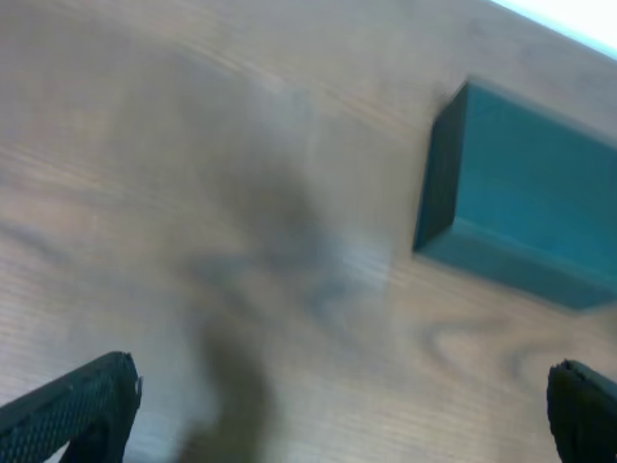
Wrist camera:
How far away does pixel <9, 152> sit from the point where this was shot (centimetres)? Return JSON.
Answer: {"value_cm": 37.6}
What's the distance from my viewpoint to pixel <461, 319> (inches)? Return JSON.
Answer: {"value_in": 15.9}
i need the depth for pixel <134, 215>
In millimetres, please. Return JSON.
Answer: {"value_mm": 377}
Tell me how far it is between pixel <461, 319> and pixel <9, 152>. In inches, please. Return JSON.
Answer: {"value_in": 16.9}
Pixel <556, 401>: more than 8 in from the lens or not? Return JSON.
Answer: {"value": false}
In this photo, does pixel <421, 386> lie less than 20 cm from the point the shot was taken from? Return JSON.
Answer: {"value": false}
